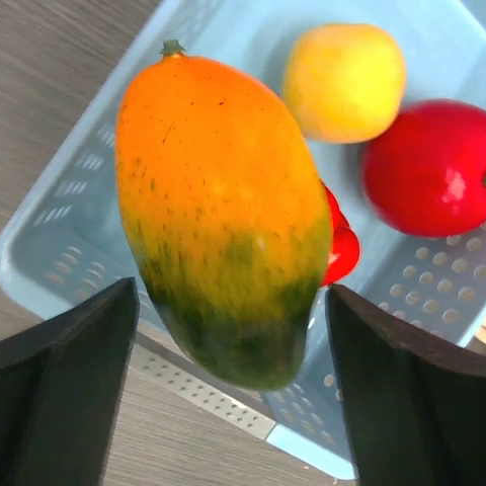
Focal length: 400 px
Prompt: Locate the orange-green mango relative to the gripper fingertips. Express the answer as x, y, z in mm on the camera axes x right, y down, z forward.
Response: -2, -28, -40

